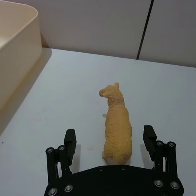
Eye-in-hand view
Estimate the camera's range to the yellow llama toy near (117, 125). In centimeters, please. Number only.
15.9
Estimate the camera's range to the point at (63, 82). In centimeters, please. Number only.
27.2
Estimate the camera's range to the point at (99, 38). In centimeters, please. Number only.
32.6
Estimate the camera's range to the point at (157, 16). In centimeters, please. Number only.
27.3
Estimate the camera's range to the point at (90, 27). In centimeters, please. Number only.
31.1
